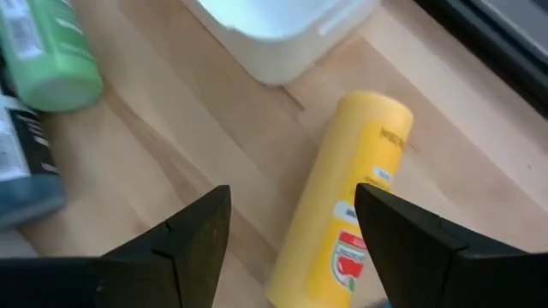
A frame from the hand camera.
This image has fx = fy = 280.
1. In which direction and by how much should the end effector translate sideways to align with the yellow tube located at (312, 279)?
Right 1.3 cm.
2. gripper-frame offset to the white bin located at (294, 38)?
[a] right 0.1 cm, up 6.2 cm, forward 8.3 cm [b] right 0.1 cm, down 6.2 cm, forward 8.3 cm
a
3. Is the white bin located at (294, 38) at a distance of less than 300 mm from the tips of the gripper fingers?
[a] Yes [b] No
a
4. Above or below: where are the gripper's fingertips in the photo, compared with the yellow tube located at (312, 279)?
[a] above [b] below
a
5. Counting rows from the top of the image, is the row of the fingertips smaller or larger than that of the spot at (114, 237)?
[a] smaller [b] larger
a
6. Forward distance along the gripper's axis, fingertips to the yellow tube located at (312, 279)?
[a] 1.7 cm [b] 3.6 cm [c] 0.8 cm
b
